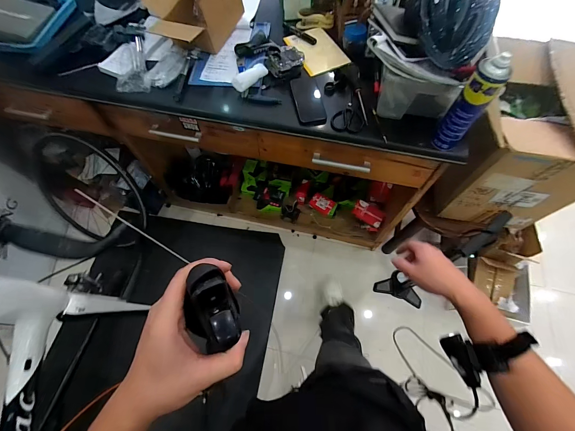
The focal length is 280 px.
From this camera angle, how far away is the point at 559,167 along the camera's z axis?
0.808m

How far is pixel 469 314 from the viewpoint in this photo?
15.34 inches

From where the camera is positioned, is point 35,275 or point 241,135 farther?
point 241,135

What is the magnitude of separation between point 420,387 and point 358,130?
65.4 cm

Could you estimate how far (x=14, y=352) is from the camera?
1.913 feet

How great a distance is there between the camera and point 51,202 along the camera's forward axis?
4.879 feet

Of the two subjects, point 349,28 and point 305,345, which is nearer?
point 349,28

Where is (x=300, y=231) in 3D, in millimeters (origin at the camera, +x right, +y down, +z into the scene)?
(73, 91, 1550)

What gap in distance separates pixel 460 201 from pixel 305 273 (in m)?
0.830

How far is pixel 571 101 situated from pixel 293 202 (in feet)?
3.644

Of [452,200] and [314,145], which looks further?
[452,200]

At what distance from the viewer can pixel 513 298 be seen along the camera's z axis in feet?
4.163

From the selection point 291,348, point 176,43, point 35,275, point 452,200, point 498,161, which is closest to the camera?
point 35,275

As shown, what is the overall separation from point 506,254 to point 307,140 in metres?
1.048

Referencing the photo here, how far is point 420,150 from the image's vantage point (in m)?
0.769

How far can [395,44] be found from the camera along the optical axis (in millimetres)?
667

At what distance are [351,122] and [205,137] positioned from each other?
1.640 feet

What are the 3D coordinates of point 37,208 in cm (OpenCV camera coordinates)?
(-136.1, -3.9, 150.1)

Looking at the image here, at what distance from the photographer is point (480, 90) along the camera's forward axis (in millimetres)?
569

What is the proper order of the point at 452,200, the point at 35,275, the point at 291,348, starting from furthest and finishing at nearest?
1. the point at 291,348
2. the point at 452,200
3. the point at 35,275

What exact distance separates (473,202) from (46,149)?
6.020 ft

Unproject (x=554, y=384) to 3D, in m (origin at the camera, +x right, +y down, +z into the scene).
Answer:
(0.312, 0.197, 0.321)

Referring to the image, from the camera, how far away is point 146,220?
1.400 m
